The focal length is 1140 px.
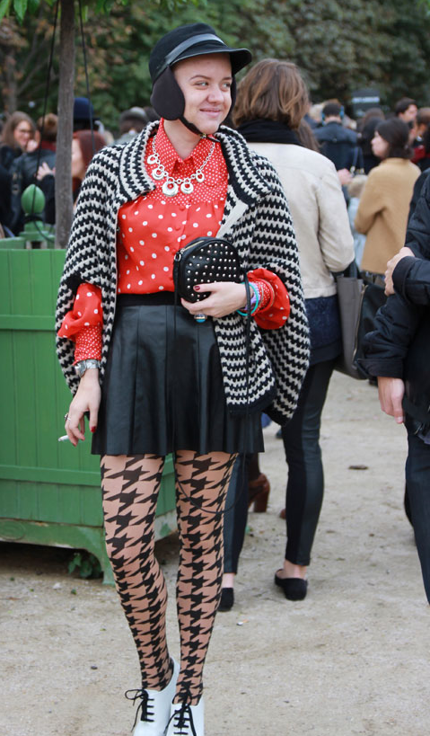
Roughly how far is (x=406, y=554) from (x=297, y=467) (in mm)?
866

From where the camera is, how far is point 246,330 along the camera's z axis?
3110 millimetres

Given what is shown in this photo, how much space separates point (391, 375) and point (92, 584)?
2.29m

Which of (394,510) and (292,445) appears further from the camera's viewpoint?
(394,510)

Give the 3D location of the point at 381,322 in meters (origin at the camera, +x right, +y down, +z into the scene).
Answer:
(0.44, -0.12, 3.02)

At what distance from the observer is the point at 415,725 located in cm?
354

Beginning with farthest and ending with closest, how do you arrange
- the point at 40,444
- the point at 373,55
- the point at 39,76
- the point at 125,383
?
1. the point at 373,55
2. the point at 39,76
3. the point at 40,444
4. the point at 125,383

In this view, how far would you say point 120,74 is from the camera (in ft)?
69.7

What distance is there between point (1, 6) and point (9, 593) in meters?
2.42

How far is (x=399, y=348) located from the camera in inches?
117

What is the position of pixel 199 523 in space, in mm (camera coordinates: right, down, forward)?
(-42, 430, 3173)

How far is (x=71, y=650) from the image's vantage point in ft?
13.6

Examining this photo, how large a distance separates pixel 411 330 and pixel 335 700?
140cm

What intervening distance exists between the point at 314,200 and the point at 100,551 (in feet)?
5.53

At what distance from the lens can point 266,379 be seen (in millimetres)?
3171

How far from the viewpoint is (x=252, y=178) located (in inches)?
123

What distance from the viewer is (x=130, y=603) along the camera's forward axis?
3.16m

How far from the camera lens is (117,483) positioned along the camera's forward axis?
121 inches

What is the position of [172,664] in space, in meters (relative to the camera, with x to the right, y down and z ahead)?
(-0.12, 0.88, 3.39)

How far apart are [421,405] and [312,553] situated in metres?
2.55

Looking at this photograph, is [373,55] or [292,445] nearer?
[292,445]

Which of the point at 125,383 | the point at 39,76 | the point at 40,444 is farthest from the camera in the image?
the point at 39,76

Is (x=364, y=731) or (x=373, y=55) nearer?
(x=364, y=731)
